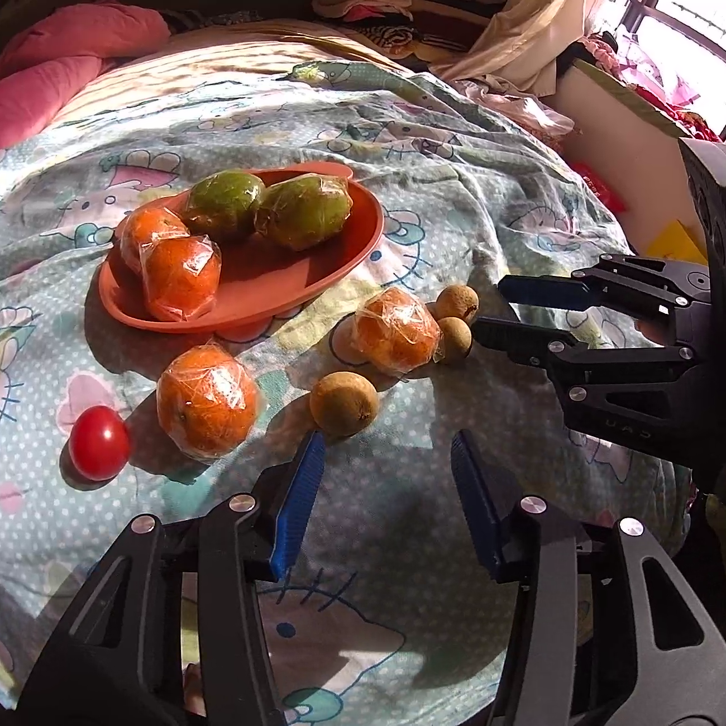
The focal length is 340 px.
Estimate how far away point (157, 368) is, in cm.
12.9
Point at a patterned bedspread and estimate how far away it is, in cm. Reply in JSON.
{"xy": [442, 196], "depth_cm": 21.9}
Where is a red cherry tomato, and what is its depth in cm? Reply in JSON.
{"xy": [100, 443], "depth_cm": 9.3}
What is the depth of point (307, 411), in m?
0.14
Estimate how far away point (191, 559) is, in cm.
6.1
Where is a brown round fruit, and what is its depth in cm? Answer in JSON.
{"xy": [344, 404], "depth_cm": 13.0}
